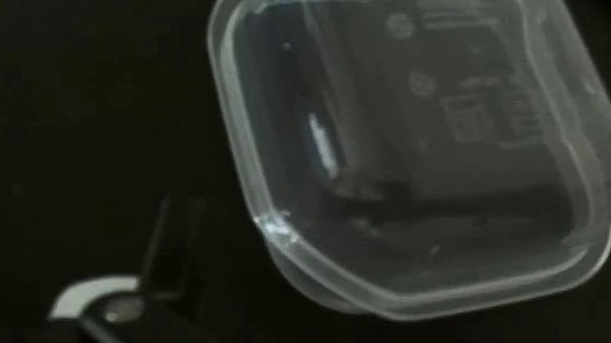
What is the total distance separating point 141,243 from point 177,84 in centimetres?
4.0

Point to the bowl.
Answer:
(420,118)

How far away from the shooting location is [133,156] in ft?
0.593

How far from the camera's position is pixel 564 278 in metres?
0.199

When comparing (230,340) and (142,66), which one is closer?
(230,340)

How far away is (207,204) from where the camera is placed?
18.2cm

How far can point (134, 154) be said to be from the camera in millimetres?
181

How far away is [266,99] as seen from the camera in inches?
7.07

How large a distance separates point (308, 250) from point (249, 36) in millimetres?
48

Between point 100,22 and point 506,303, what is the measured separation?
112 mm

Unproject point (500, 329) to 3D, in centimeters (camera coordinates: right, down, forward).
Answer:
(4.3, 3.5, 19.3)

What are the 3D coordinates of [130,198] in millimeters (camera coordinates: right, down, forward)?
(-37, 6, 177)

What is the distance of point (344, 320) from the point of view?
0.594ft

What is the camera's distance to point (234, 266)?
0.584 feet

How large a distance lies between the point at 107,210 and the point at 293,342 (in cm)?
4.7

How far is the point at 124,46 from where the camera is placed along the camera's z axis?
192 mm

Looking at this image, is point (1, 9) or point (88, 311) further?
point (1, 9)
